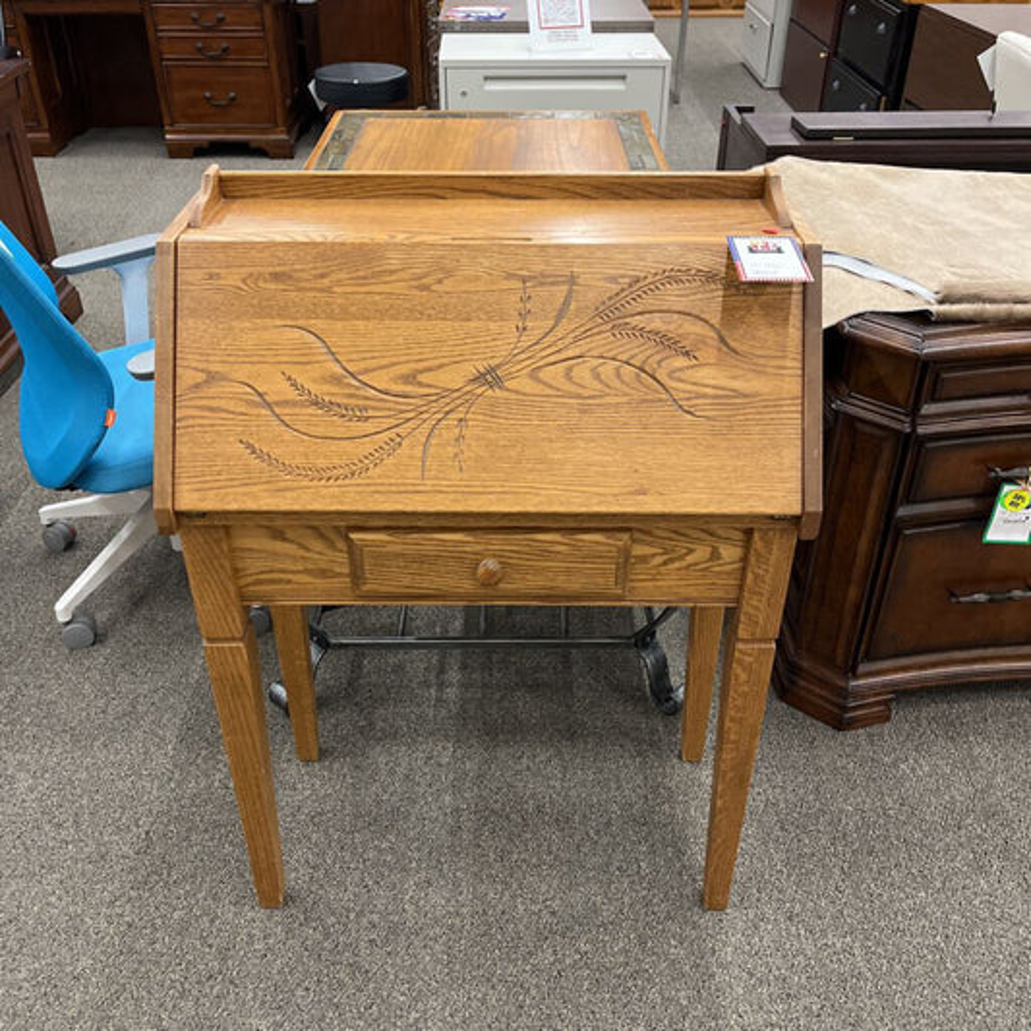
Find the distance between the slant front desk lid and the camera. Measure in feet. Number only.
Answer:
6.3
Find the distance between the tapered desk leg at (745, 701) and the camera. Measure in feet. Number only.
Answer:
6.9
Find the distance between the price tag on desk at (768, 260) and the camera. Measure in feet. Number only.
Answer:
6.1
Quick check: width of the tapered desk leg at (745, 701), in feet? Number only.
Answer:
0.2
What is the true length of the slant front desk lid, not its size in pixels, in feet? Number only.
Answer:
2.8
real length of the price tag on desk at (768, 260), in feet? Number only.
Answer:
0.4
